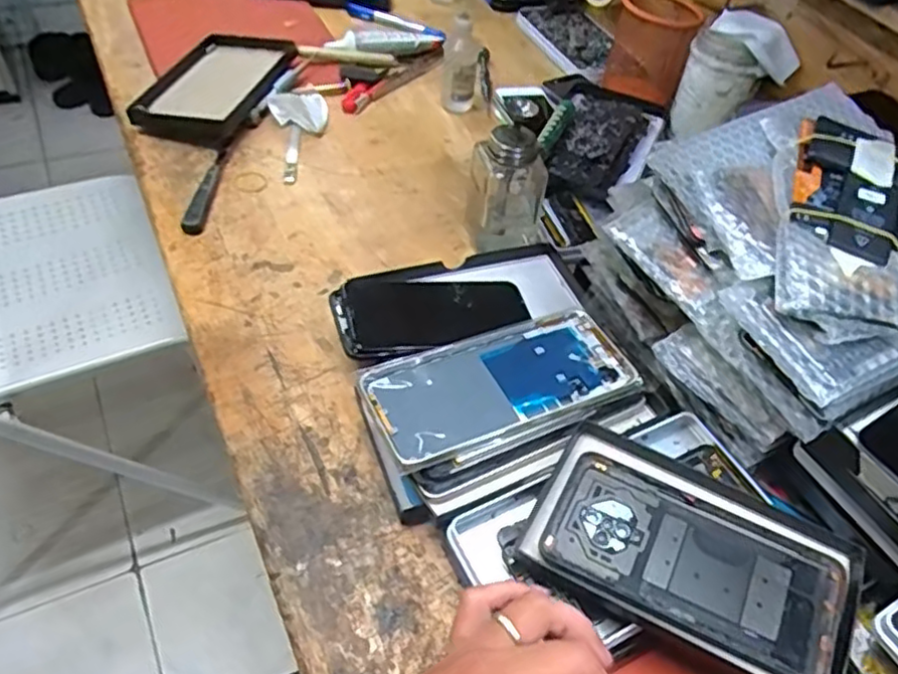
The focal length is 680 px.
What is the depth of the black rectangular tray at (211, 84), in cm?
68.2
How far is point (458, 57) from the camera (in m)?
0.682
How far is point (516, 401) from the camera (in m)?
0.433
